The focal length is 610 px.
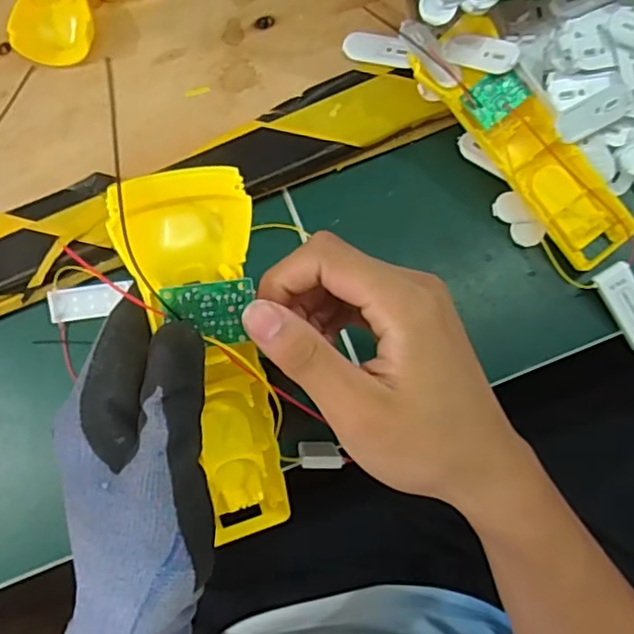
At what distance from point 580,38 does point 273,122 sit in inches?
7.26

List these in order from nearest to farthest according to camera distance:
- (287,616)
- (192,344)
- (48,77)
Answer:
(192,344) → (48,77) → (287,616)

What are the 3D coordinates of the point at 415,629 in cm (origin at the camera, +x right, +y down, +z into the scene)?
(6.6, 21.0, 41.2)

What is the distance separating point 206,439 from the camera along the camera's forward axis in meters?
0.27

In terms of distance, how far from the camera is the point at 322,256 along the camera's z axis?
9.27 inches

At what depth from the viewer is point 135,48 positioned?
0.40m

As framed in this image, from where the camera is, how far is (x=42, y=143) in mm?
395

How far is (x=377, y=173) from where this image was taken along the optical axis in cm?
38.5

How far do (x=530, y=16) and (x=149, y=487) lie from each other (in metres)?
0.34

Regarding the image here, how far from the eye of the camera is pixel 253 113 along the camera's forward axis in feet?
1.26

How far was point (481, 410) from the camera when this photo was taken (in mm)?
241

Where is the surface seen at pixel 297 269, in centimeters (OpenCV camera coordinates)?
(-0.8, -1.8, 23.8)

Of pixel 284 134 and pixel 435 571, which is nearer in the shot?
pixel 284 134

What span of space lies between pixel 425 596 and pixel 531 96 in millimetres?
335

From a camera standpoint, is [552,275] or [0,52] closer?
[552,275]

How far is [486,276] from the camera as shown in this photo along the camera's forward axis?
371 mm

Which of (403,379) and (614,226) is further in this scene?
(614,226)

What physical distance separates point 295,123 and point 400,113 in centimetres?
6.5

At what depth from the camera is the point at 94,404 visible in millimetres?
232

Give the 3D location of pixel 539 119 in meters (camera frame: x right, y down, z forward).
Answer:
(0.128, -0.114, 0.351)

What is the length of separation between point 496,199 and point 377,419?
197 millimetres

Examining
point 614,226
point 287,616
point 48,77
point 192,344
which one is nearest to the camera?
point 192,344

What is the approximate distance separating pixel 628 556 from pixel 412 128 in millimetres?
365
